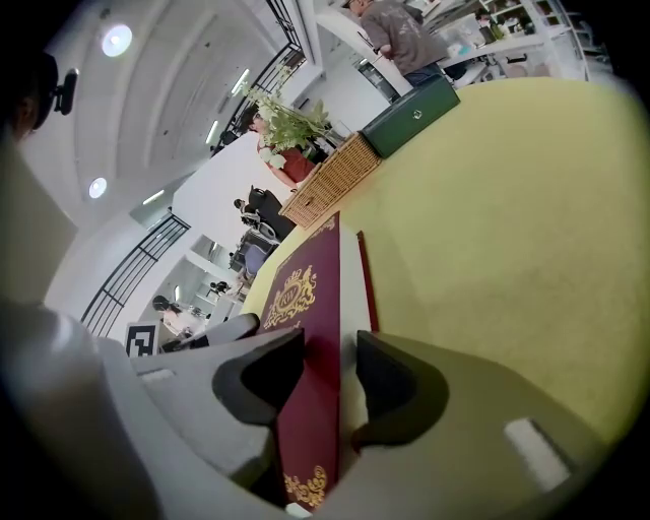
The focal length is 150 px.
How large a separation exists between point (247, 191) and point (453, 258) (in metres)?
3.920

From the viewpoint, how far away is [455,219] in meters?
0.117

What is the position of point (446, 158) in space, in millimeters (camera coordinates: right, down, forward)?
(165, -136, 163)

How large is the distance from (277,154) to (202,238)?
525.6 centimetres

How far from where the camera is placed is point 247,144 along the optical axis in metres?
2.561

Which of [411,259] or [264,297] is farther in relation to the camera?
[264,297]

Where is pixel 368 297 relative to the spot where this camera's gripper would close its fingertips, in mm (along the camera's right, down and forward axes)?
(47, -11, 44)

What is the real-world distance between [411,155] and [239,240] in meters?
4.498

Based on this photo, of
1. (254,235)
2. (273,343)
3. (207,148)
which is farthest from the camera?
(207,148)

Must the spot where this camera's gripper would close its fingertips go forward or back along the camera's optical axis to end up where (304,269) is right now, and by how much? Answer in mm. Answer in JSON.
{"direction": "forward", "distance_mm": 47}

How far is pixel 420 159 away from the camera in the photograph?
0.689 ft

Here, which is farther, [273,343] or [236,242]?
[236,242]

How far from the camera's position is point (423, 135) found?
0.244 m

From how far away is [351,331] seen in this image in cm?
10.6

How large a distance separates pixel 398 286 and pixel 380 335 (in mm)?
58

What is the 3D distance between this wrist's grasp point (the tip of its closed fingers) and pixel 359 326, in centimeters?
3.1

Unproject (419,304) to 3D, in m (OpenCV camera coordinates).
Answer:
(0.071, 0.038, 0.107)

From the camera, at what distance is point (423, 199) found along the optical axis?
0.165 metres

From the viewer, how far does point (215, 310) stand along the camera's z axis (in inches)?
37.76

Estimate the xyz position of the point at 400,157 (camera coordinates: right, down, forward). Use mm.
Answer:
(147, -200, 267)

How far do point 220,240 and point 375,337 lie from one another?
4959 mm

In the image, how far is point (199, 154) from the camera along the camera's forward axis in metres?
4.190

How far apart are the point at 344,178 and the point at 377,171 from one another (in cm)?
8.2

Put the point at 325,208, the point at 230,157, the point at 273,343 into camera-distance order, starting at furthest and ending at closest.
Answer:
the point at 230,157 → the point at 325,208 → the point at 273,343

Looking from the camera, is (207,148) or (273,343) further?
(207,148)

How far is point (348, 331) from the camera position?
105 mm

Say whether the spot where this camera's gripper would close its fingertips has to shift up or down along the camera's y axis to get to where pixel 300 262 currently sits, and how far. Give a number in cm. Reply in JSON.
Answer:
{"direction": "up", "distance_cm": 4.5}
